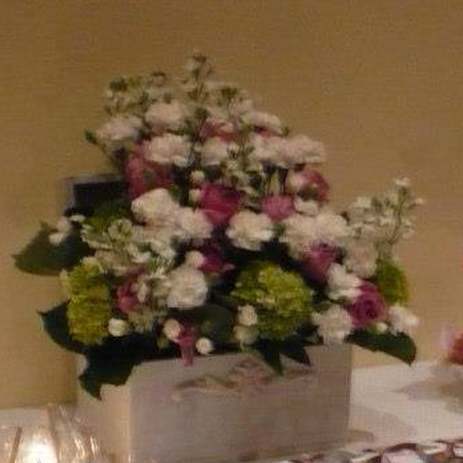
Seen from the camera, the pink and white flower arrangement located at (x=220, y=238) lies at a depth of 1.97 m.
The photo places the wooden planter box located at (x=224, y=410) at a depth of 2.06 m.
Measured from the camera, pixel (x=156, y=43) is 2.24 m away.
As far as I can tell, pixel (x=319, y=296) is 1.99 m from the camera.
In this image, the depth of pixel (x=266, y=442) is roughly 2.11 m.
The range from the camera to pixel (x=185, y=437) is 2.06 m.
